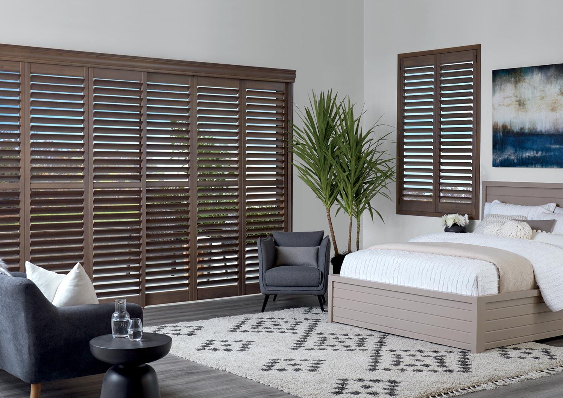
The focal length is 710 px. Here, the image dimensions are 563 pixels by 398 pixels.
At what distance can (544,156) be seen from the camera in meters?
6.50

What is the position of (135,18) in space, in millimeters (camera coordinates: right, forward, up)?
(-1319, 6471, 1636)

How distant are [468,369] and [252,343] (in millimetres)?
1529

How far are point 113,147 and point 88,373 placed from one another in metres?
2.97

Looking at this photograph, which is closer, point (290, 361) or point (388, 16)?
point (290, 361)

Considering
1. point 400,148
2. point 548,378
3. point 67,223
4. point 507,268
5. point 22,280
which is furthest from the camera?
point 400,148

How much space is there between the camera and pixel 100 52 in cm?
624

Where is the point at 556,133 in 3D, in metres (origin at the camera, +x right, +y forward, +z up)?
(2.48, 6.41, 0.59)

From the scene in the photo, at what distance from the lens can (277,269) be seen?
6.19m

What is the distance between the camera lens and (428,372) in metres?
4.28

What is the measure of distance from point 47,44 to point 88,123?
2.39ft

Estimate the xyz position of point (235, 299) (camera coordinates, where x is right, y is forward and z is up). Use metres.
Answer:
(-0.45, 6.99, -0.99)

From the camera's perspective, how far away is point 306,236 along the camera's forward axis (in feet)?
21.4

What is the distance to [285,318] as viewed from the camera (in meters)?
5.97

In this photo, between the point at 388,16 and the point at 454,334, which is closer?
the point at 454,334

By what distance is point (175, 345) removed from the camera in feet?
16.4

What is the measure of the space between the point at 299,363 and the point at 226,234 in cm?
272

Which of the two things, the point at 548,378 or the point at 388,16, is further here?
the point at 388,16

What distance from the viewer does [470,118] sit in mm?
7114

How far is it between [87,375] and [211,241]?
3295 millimetres

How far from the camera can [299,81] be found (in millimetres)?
7567

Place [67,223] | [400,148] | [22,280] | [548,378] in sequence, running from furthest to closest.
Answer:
[400,148] → [67,223] → [548,378] → [22,280]

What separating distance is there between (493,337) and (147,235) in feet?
10.5
